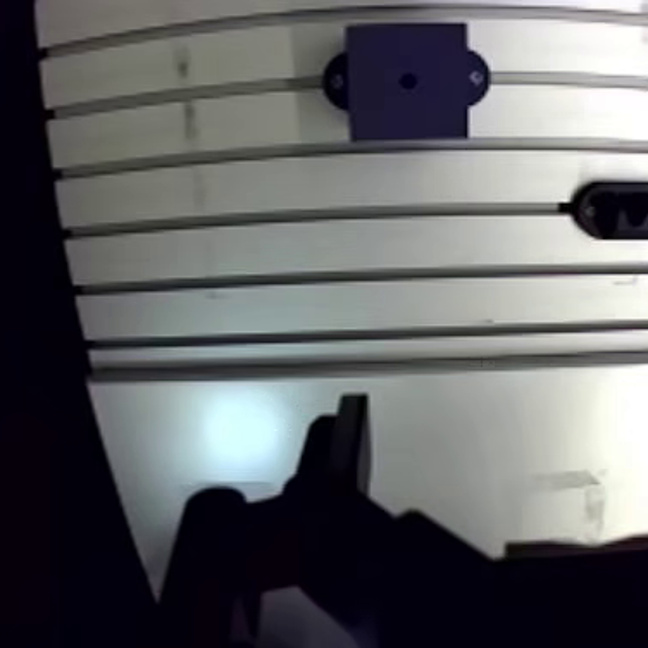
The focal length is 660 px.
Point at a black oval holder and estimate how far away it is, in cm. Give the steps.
Pixel: (638, 209)
Edges: (631, 181), (631, 240)
Apparent span = 240 - 181 = 59 px
True span ≈ 4.6 cm
Depth = focal length · true span / apparent span = 660 · 4.6 / 59 = 51.5 cm
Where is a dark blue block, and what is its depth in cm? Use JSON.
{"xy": [405, 80], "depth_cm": 38.8}
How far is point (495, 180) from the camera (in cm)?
48.5
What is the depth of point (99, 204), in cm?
47.8
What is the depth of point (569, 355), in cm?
54.6
